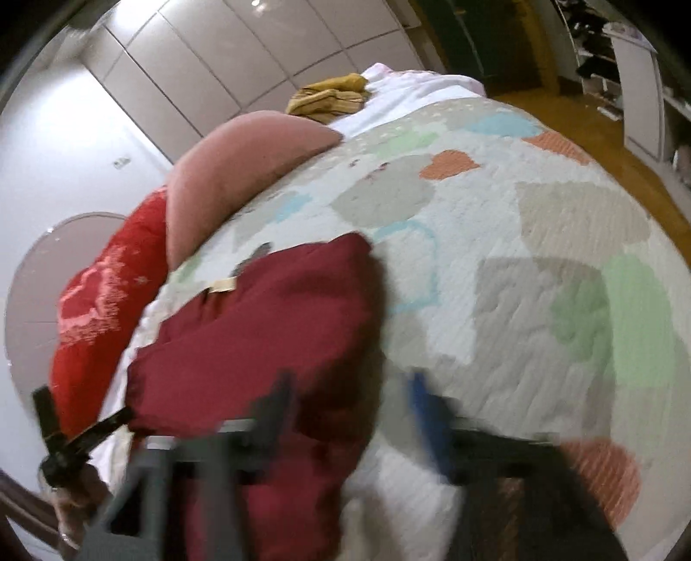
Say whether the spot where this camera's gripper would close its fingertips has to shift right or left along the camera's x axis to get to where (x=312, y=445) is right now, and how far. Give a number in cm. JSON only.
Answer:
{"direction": "left", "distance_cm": 2.0}

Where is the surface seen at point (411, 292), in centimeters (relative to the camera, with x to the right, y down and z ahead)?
(4.3, -0.9, 17.5)

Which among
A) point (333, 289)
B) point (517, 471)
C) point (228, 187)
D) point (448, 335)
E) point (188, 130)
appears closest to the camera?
point (517, 471)

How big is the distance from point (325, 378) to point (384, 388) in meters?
0.035

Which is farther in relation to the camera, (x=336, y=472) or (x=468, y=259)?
(x=468, y=259)

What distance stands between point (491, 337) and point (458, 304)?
0.100 feet

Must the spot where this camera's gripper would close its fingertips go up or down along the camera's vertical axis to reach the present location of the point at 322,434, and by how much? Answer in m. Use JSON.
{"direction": "down", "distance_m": 0.034}

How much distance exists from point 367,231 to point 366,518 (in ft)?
0.716

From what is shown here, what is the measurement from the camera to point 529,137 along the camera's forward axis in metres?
0.199

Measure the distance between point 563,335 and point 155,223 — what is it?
79.1 centimetres

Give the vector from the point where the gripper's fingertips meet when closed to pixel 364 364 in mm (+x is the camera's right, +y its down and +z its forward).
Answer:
(10, 0, 35)

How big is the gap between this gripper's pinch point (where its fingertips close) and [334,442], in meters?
0.039

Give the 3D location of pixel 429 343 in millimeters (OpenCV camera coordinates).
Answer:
(48, 22, 150)

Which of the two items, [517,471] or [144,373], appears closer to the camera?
[517,471]

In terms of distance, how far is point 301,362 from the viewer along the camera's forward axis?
0.518 feet

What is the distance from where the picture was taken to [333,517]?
0.112 m

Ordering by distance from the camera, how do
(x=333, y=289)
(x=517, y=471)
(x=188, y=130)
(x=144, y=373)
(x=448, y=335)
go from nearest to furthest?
(x=517, y=471) → (x=448, y=335) → (x=333, y=289) → (x=144, y=373) → (x=188, y=130)

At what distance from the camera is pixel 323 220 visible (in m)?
0.282

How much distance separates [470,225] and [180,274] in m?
0.497

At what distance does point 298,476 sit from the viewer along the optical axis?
12.9 centimetres

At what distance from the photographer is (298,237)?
0.291 metres

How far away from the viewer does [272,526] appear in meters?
0.114

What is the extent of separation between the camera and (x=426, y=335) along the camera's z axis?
0.153 meters

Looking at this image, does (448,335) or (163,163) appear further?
(163,163)

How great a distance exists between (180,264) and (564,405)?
569 mm

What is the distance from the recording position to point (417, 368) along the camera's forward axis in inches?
5.73

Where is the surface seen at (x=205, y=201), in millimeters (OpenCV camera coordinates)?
(-259, -192, 412)
